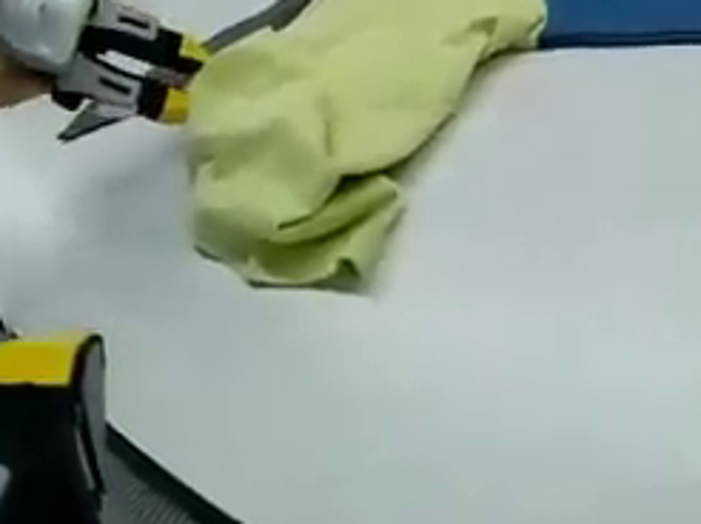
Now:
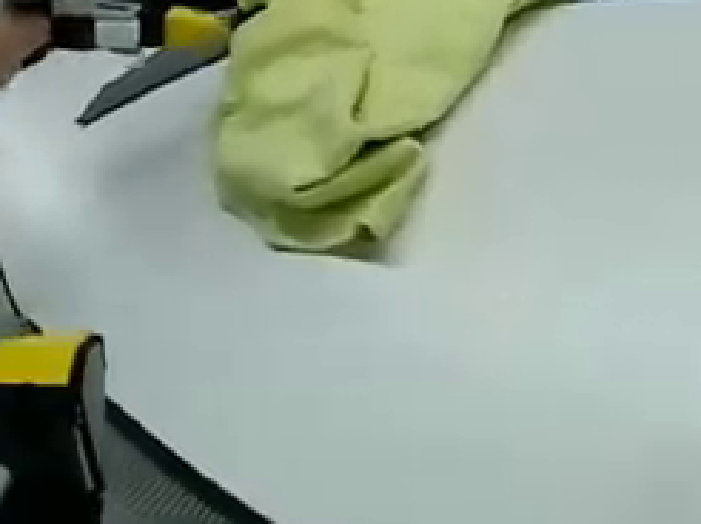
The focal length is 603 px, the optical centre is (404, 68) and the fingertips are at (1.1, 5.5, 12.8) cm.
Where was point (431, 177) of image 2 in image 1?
[407, 214]
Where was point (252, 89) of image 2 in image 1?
[229, 128]
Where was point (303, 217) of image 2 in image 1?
[285, 253]
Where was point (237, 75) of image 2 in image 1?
[215, 113]
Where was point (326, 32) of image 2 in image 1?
[299, 75]
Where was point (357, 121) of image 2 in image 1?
[332, 157]
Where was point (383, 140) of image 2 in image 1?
[358, 177]
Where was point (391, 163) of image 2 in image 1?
[369, 201]
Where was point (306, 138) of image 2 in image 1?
[285, 178]
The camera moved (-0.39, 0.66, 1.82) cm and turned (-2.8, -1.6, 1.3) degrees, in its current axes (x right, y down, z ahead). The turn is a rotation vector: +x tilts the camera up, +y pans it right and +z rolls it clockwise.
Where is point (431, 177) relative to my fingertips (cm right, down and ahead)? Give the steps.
Same point in image 1: (407, 214)
Lens distortion: small
Corrected for the turn = (407, 214) rotated by (2.8, 1.6, -1.3) degrees = (427, 183)
Parallax in y = 183 − 177 = 6 px, too small to triangulate
Depth by eye ≈ 25.2 cm
Right of the camera = (x − centre x) × depth / focal length = (431 − 404) × 25.2 / 603 = 1.1 cm
Down from the camera = (y − centre y) × depth / focal length = (177 − 68) × 25.2 / 603 = 4.6 cm
Offset = (right, down, depth) − fingertips = (1.1, 4.6, 25.2) − (1.1, 5.5, 12.8) = (0.0, -0.9, 12.4) cm
If I closed now, would that point be between the fingertips? no
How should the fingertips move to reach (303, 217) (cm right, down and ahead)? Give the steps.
Same point in image 1: (285, 253)
Lens distortion: small
Corrected for the turn = (285, 253) rotated by (2.8, 1.6, -1.3) degrees = (308, 223)
Parallax in y = 223 − 217 = 6 px, too small to triangulate
Depth by eye ≈ 25.4 cm
Right of the camera ≈ -4.4 cm
Down from the camera ≈ 6.5 cm
Offset = (right, down, depth) − fingertips = (-4.4, 6.5, 25.4) − (1.1, 5.5, 12.8) = (-5.5, 1.0, 12.6) cm
If I closed now, would that point be between the fingertips? no
